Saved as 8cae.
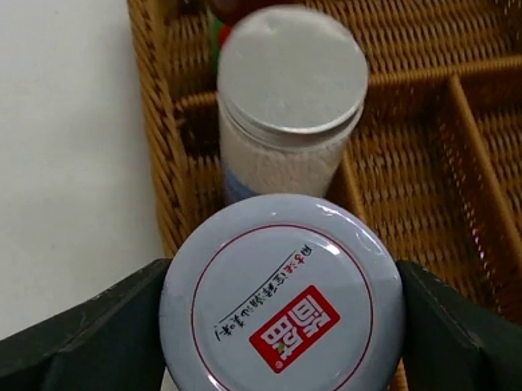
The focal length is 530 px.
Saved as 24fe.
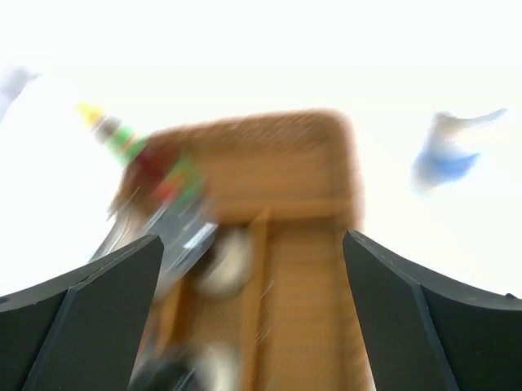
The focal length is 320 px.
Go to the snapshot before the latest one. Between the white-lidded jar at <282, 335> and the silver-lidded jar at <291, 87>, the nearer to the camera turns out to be the white-lidded jar.
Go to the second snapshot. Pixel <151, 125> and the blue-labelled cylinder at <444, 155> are 42 centimeters apart.
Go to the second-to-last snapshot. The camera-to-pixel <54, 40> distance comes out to 39 centimeters.
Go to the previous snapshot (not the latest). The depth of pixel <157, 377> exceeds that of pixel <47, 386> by 5 centimeters.
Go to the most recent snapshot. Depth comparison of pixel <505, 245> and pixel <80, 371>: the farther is pixel <505, 245>.
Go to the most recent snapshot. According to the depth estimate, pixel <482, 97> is 38 centimeters from the camera.
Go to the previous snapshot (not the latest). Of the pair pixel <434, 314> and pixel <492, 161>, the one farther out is pixel <492, 161>.
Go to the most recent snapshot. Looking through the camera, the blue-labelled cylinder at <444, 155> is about 28 centimeters away.
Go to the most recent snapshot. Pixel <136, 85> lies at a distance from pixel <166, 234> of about 42 centimeters.
